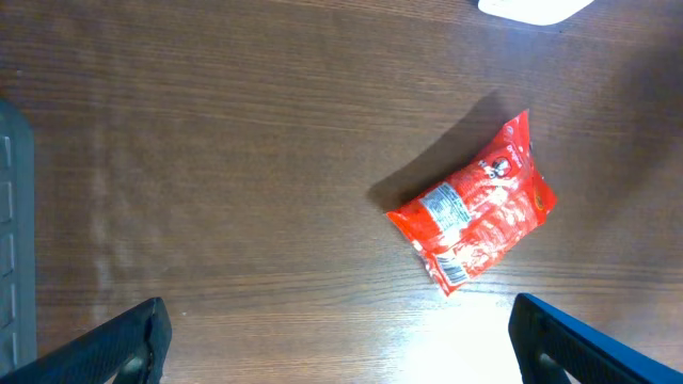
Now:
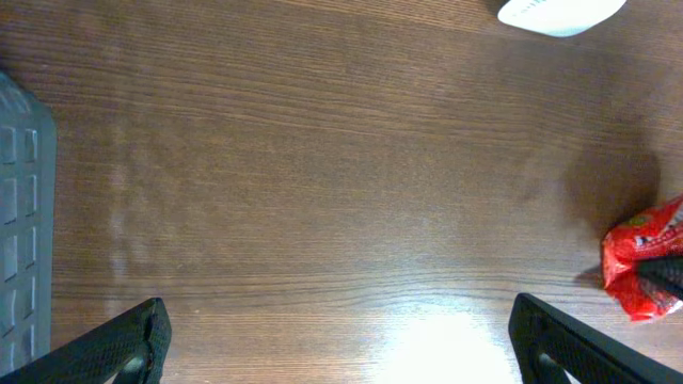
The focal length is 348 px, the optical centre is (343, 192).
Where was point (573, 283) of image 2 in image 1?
[568, 273]
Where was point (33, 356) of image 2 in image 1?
[18, 363]
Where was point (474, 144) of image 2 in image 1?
[459, 137]
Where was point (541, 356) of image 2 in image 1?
on the gripper
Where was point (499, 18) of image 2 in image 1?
[480, 8]
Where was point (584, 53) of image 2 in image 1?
[568, 41]
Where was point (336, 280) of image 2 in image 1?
[324, 278]
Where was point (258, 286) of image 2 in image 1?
[245, 287]
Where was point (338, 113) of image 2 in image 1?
[319, 110]
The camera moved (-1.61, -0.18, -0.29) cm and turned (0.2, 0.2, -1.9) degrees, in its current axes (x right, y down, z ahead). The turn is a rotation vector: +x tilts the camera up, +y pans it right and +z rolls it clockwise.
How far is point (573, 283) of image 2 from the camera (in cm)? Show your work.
In image 1: (568, 273)
Lens distortion: small
With the camera's turn undone = (568, 273) rotated by (-0.2, -0.2, 1.9) degrees = (564, 281)
Parallax in x = 564 - 573 = -9 px, too small to triangulate
Depth ≈ 38.9 cm
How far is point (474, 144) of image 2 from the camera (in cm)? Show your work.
In image 1: (459, 137)
Lens distortion: small
With the camera's turn undone = (459, 137) rotated by (-0.2, -0.2, 1.9) degrees = (459, 142)
Parallax in x = 459 - 474 = -15 px
Pixels from centre = 459 - 343 = 116 px
Depth = (focal length × move right - pixels from centre × move ahead) / parallax = (348 × (-1.61) - 116 × (-0.29)) / (-15) = (-560.28 - (-33.64)) / (-15) = -526.64 / (-15) = 35.1 cm
